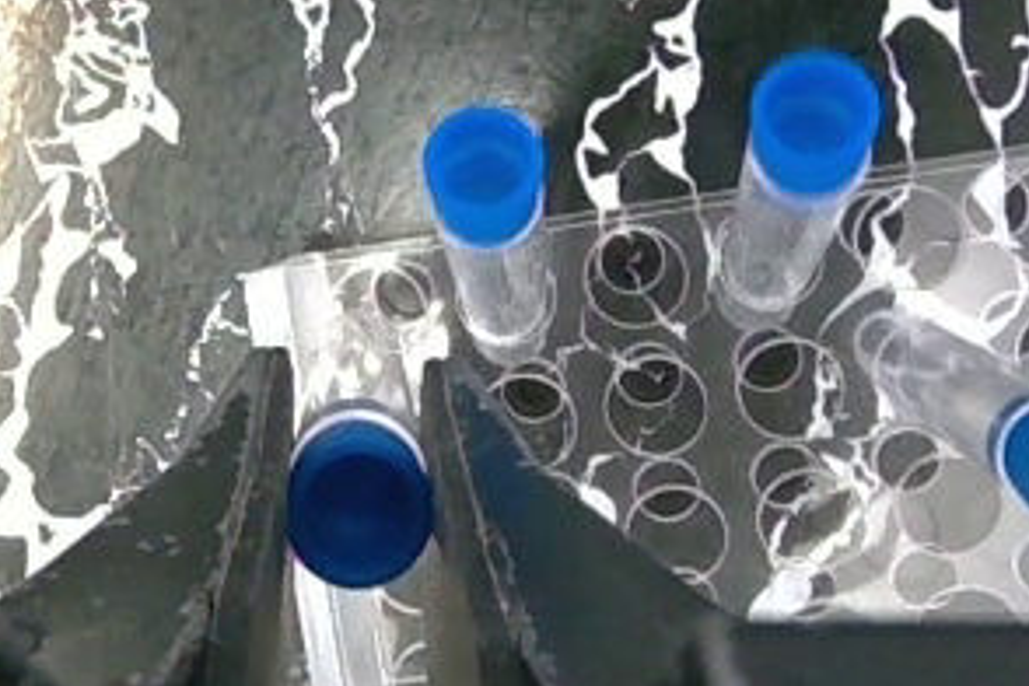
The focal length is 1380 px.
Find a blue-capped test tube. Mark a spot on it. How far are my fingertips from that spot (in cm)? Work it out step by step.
Where the fingertips would meet: at (357, 386), depth ~ 14.9 cm
Blue-capped test tube: at (362, 495), depth ~ 11.5 cm
Forward = object depth - fingertip depth = 11.5 - 14.9 = -3.4 cm
Right of the fingertips ~ 0.1 cm
Down from the fingertips ~ 0.5 cm
Distance = sqrt(forward**2 + right**2 + down**2) = sqrt((-3.4)**2 + 0.1**2 + 0.5**2) = 3.4 cm
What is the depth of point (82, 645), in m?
0.073
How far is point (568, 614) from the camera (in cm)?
7.9
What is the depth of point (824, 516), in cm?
22.4
